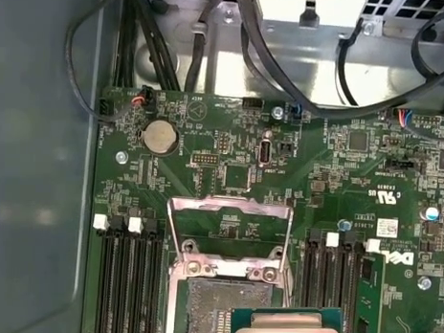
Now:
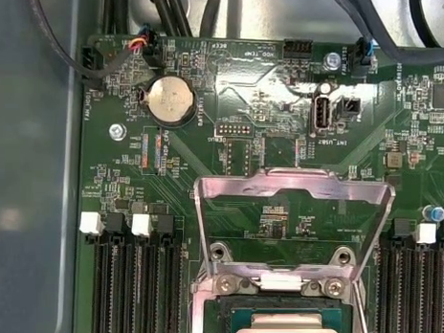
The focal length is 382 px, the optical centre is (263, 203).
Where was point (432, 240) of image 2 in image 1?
[336, 244]
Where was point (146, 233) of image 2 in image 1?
[138, 231]
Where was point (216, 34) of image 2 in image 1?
[197, 86]
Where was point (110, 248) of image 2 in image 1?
[113, 240]
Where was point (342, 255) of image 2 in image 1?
[278, 253]
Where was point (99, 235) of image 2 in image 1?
[105, 231]
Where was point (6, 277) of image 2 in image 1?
[45, 255]
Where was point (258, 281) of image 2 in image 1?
[216, 268]
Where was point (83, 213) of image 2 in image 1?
[95, 215]
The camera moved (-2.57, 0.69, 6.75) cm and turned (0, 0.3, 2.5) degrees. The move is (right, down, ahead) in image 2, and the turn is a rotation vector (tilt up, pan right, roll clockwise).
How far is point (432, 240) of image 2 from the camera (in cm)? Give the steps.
In image 1: (336, 244)
Lens distortion: small
Corrected for the turn = (336, 244) rotated by (0, -0.3, -2.5) degrees = (336, 241)
Shift in x = 336 - 432 = -96 px
Pixels from centre = 336 - 263 = 73 px
Depth = (focal length * move right - pixels from centre * move ahead) / shift = (382 * (-2.57) - 73 * 6.75) / (-96) = (-981.74 - 492.75) / (-96) = -1474.49 / (-96) = 15.4 cm
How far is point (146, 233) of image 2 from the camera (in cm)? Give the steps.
In image 1: (138, 231)
Lens distortion: small
Corrected for the turn = (138, 231) rotated by (0, -0.3, -2.5) degrees = (137, 237)
Shift in x = 137 - 146 = -9 px, too small to triangulate
Depth ~ 15.1 cm
